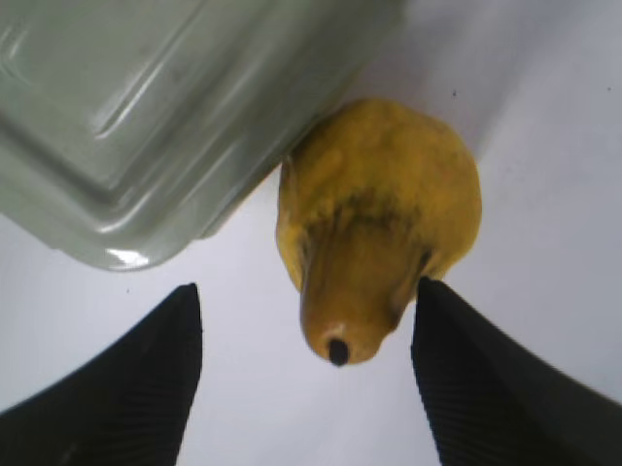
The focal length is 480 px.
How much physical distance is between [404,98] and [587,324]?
140 millimetres

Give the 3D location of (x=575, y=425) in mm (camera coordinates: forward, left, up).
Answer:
(64, -35, -28)

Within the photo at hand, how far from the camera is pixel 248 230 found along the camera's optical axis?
209 mm

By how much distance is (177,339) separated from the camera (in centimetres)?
9.7

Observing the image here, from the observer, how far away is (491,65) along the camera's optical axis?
18.4cm

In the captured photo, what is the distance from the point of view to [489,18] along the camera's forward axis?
0.18m

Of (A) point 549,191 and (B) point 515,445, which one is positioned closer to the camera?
(B) point 515,445

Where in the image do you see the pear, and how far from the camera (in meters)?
(379,223), 0.126 meters

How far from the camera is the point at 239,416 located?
24.8 centimetres

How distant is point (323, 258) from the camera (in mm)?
123

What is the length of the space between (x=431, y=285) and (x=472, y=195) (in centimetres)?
5.0

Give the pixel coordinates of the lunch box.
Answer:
(166, 108)

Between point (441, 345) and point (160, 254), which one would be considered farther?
point (160, 254)

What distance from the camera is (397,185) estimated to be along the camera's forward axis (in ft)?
0.43

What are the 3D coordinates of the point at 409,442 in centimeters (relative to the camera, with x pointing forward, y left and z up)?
(25.3, -5.1, -12.0)

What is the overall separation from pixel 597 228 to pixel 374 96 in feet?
0.37

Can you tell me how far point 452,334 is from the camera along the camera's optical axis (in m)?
0.10

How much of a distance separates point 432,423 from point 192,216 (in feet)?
0.29

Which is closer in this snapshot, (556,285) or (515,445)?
(515,445)
